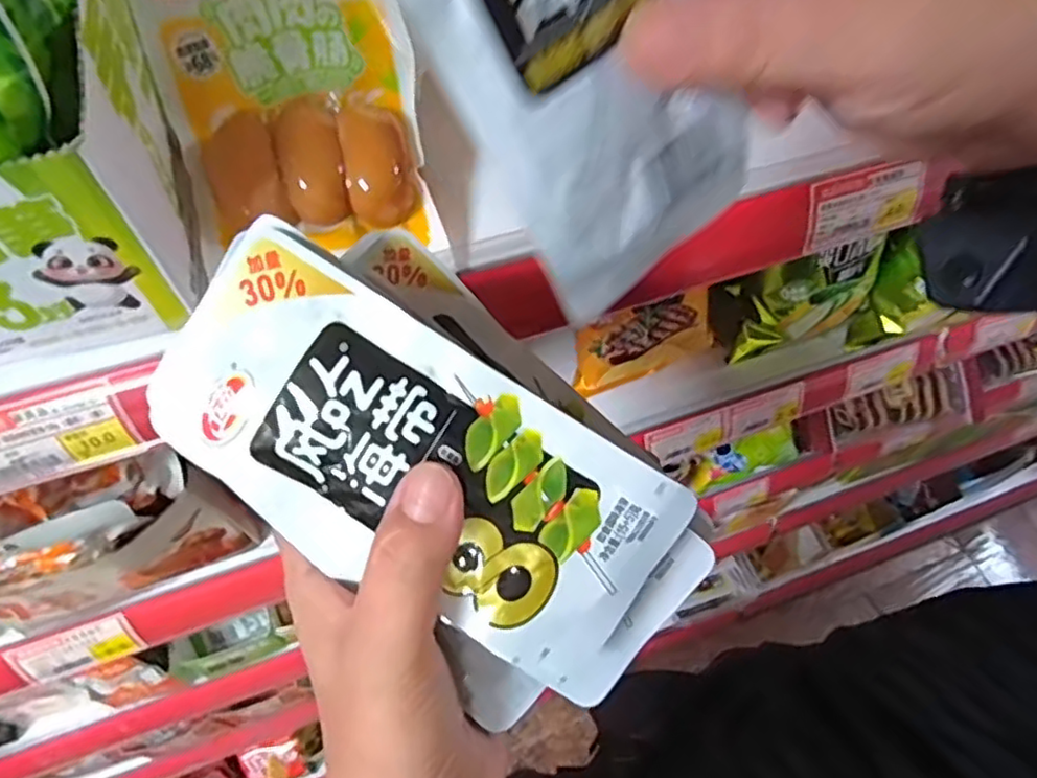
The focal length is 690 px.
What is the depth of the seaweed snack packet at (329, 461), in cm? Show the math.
Opposite edges: (187, 320), (629, 614)
Physical size ≈ 15.4 cm
Size in the image = √((629 - 187)² + (614 - 320)²) = 531 px
Distance = focal length × physical size / size in the image = 690 × 15.4 / 531 = 20.0 cm
